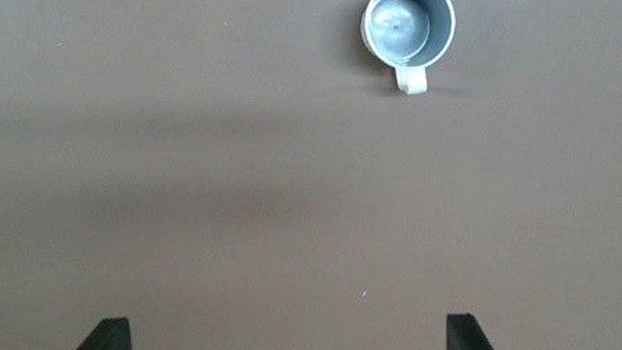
Report the cup at (407, 26)'s offset above or below the gripper's aim line in the gripper's frame. Answer in millimeters. Up: 120 mm.
How far should you strafe to line up with the cup at (407, 26), in millimeters? Right: 100 mm.
For this image, determine the depth of the cup at (407, 26). Answer in millimeters. About 564 mm.
